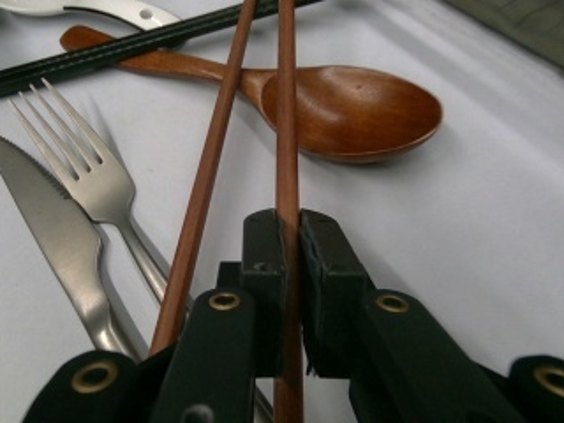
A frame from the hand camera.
Tell me the distance between the surface at 252,208 and the surface at 184,251.
A) 74 mm
B) 17 mm
C) 46 mm
D) 28 mm
Answer: C
From the camera's point of view, which is nearer: the surface at 277,252 or the surface at 27,252?
A) the surface at 27,252
B) the surface at 277,252
Answer: B
Tell me the distance from the camera to the surface at 369,261.
A) 230 mm
B) 414 mm
C) 127 mm
Answer: C
How far away from the viewer does the surface at 252,208 sit?
A) 279 mm
B) 70 mm
C) 35 mm
D) 140 mm
Answer: D
does the camera sit more than 100 mm from the surface at 210,34
A) Yes
B) No
Answer: A
I need to know: is the surface at 328,328 over 50 mm from the camera?
A) No
B) Yes
Answer: B
